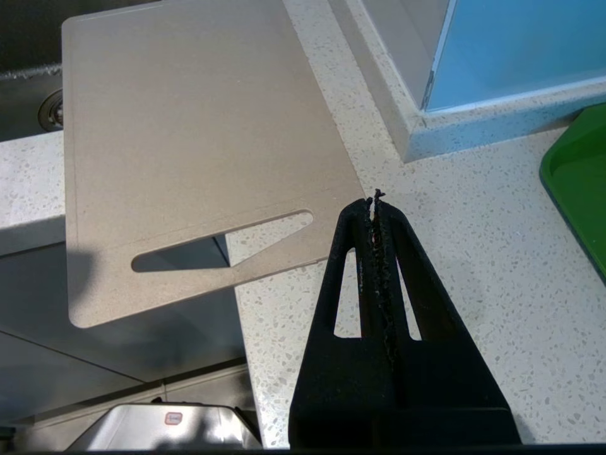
[request] I'd like to know how much farther the point at 136,23 is than the point at 48,242 from where the camera is. I need it in cm.
[reply] Relative to the point at 48,242, the point at 136,23 is further back by 9.6 centimeters.
[request] I'd like to know how much farther the point at 187,410 is than the point at 193,145 from where the camera is. I need it in cm.
[reply] Relative to the point at 193,145, the point at 187,410 is further back by 51.6 centimeters.
[request] The point at 447,48 — depth? I need it in cm.
[reply] The camera sees the point at 447,48 at a depth of 28.0 centimeters.
[request] Need depth of the point at 99,284 from the camera. I need it in cm.
[reply] The z-distance from the camera to the point at 99,284 is 32.8 centimeters.
[request] Judging from the image, how far is the point at 193,145 from the point at 447,48? I need it in cm.
[reply] The real-world distance between the point at 193,145 and the point at 447,48 is approximately 23.7 centimeters.
[request] How far off is the point at 433,222 from whoever took this picture? I need it in cm.
[reply] The camera sees the point at 433,222 at a depth of 33.4 centimeters.
[request] Now find how far the point at 99,284 is from the point at 48,242. I need it in cm.
[reply] In the real scene, the point at 48,242 and the point at 99,284 are separated by 10.3 centimeters, point to point.
[request] Length of the straight line joining the point at 136,23 and the point at 187,410? I need it in cm.
[reply] The estimated distance from the point at 187,410 to the point at 136,23 is 76.7 centimeters.
